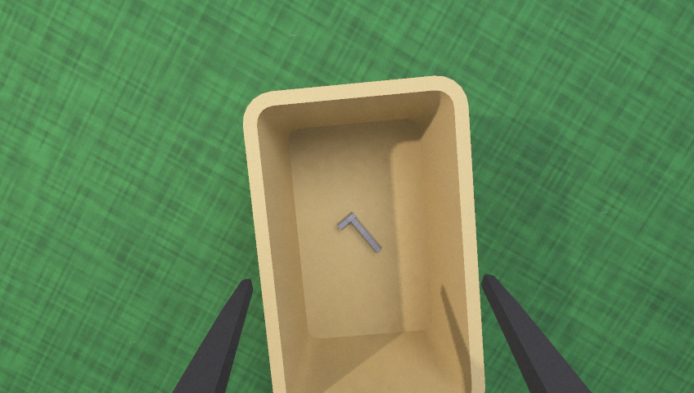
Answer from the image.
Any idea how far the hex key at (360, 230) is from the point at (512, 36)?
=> about 0.192 m
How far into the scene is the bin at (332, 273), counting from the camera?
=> about 0.250 m
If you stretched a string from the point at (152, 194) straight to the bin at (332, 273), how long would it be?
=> about 0.161 m
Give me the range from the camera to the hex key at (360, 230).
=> about 0.241 m
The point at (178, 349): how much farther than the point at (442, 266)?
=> about 0.051 m
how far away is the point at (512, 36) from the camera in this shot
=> about 0.238 m
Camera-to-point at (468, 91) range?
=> about 0.241 m
